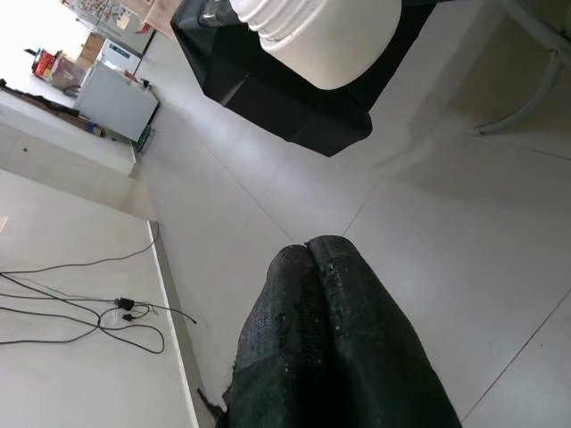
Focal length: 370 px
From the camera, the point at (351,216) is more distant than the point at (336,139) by 28.1 centimeters.
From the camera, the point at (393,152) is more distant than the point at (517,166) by 24.7 centimeters.
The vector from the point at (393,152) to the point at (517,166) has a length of 32.6 centimeters.
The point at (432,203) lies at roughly 88.4 centimeters from the camera.
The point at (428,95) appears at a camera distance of 100.4 centimeters.
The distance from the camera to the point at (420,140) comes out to 97.1 centimeters.
